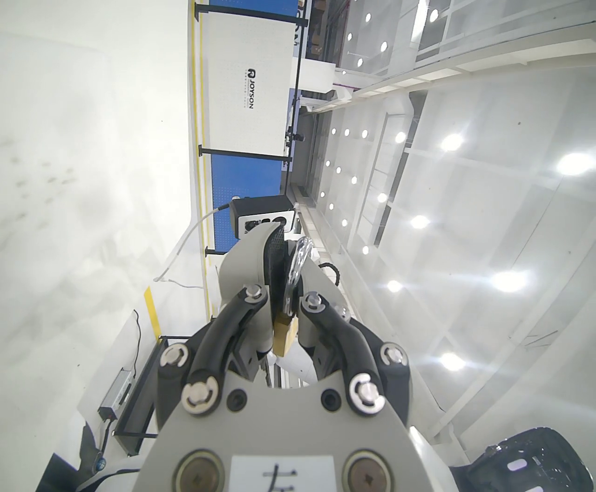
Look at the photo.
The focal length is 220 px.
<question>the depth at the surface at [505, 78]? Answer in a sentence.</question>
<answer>The camera sees the surface at [505, 78] at a depth of 479 centimeters.</answer>
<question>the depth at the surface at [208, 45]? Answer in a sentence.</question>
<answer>The camera sees the surface at [208, 45] at a depth of 241 centimeters.</answer>
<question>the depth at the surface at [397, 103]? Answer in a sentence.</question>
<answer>The camera sees the surface at [397, 103] at a depth of 808 centimeters.</answer>
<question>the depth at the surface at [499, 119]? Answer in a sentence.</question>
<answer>The camera sees the surface at [499, 119] at a depth of 502 centimeters.</answer>
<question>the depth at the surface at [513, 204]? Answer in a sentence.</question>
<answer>The camera sees the surface at [513, 204] at a depth of 483 centimeters.</answer>
